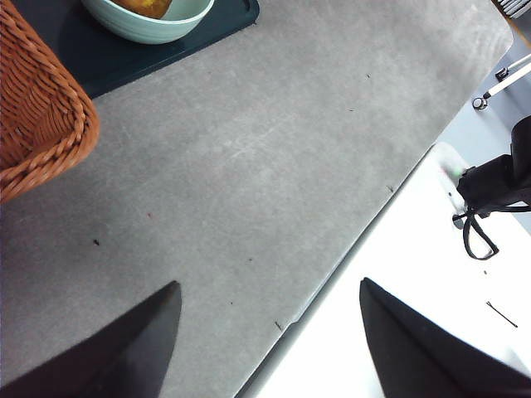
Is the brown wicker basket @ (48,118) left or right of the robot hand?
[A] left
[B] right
A

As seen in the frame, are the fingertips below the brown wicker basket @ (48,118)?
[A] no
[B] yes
B

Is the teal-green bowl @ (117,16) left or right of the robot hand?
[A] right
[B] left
B

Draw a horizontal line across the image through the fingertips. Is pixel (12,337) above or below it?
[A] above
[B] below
B

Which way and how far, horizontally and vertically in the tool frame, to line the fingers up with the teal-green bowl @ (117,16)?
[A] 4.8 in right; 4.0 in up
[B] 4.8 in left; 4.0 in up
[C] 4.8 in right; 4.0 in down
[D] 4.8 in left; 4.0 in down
B

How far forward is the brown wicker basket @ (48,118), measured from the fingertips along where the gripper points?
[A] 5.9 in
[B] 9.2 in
A

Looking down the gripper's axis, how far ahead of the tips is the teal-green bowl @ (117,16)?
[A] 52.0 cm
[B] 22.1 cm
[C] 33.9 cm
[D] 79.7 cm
B

